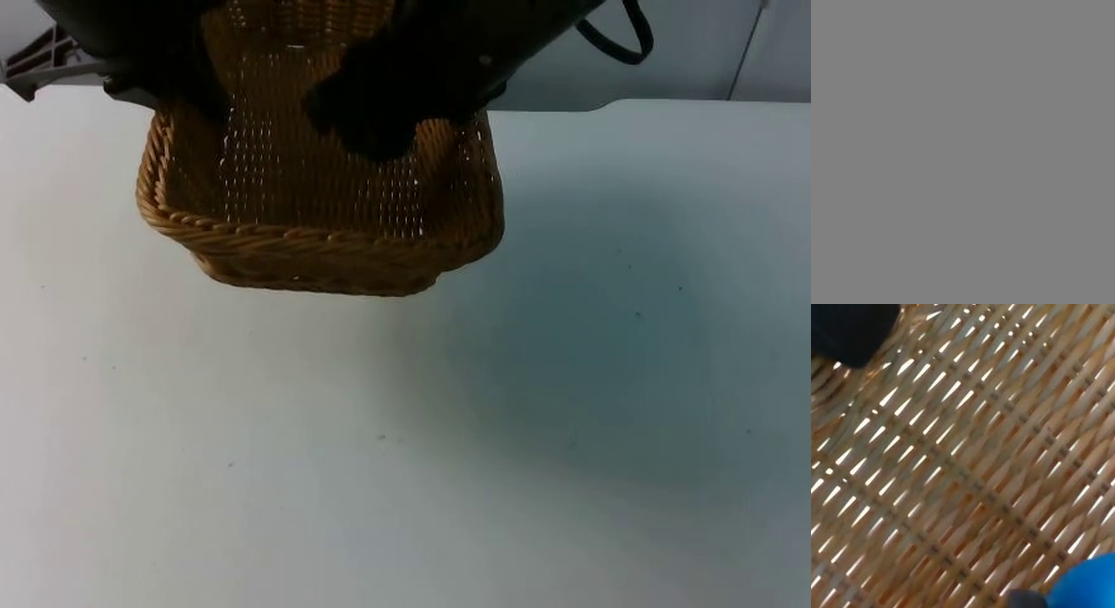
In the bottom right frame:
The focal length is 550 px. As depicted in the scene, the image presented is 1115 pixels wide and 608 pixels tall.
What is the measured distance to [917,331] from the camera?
0.168 metres

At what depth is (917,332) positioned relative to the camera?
0.168 meters

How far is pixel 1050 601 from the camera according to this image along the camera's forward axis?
4.62 inches

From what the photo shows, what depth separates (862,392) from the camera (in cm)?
16.5

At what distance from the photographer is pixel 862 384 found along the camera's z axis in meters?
0.165
